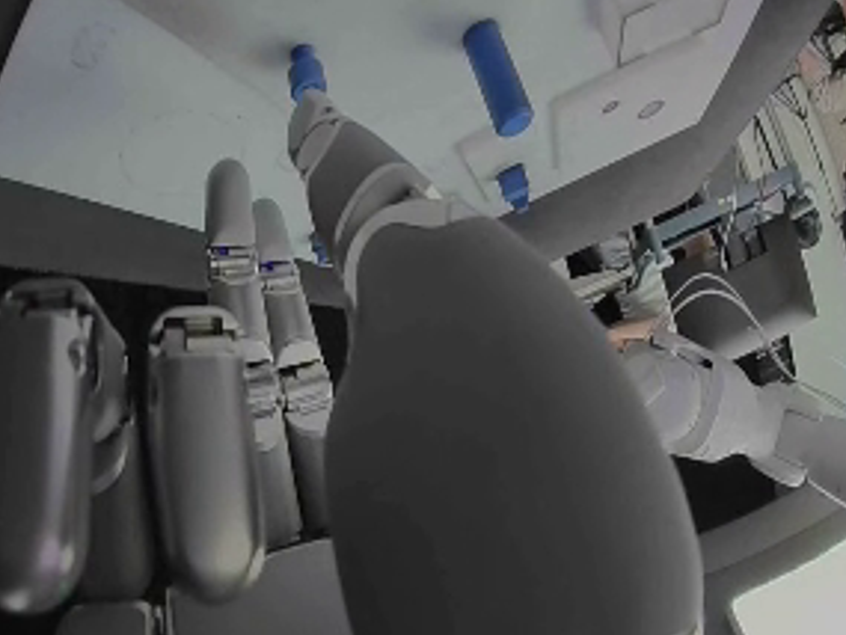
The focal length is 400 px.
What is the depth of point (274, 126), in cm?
18.8
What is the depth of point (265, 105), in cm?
17.4
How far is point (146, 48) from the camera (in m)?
0.126
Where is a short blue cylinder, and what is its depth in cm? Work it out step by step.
Pixel: (497, 72)
Edges: (478, 25), (517, 131)
Apparent size = sqrt((517 - 478)^2 + (131 - 25)^2) = 113 px
Real size: about 4.1 cm
Depth = focal length * real size / apparent size = 400 * 4.1 / 113 = 14.5 cm
